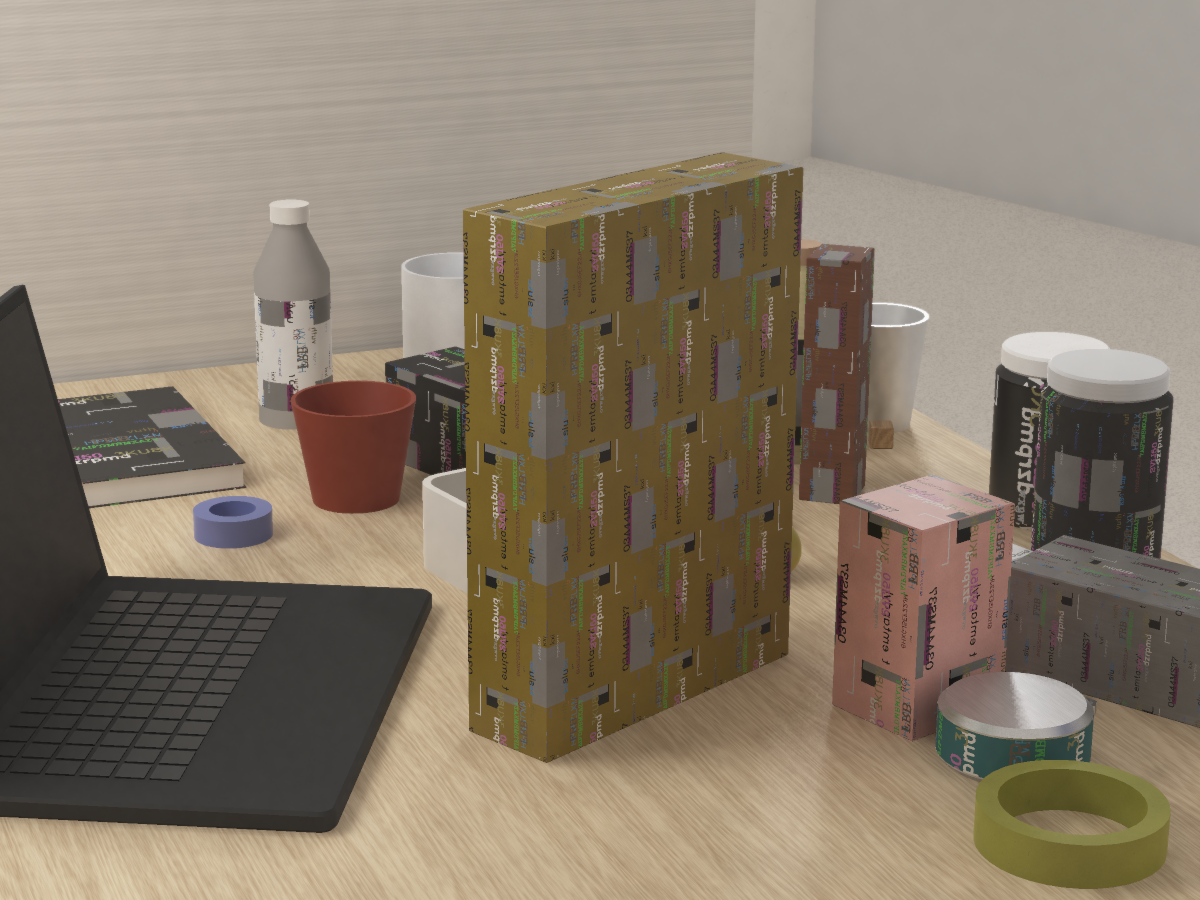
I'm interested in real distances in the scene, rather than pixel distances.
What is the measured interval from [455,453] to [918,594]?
20.62 inches

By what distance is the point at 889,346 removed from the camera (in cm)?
191.0

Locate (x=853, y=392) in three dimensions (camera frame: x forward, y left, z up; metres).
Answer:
(1.754, -0.178, 0.040)

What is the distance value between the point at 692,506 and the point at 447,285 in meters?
0.670

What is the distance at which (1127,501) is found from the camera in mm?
1592

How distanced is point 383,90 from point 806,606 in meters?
0.720

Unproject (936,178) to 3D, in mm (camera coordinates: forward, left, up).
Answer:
(5966, -804, 649)

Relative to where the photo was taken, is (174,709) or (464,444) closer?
(174,709)

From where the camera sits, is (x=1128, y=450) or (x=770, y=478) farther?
(x=1128, y=450)

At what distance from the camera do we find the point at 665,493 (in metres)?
1.397

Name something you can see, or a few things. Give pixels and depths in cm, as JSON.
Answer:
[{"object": "bottle", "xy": [290, 314], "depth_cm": 191.3}]

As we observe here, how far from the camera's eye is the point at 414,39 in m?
2.101

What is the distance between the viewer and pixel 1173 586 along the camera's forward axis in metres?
1.448

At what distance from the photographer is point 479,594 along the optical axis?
4.523ft

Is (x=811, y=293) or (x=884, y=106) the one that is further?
(x=884, y=106)

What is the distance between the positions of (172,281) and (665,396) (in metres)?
0.813

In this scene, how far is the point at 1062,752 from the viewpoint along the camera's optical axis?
134.1cm

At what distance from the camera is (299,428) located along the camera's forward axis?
1751mm
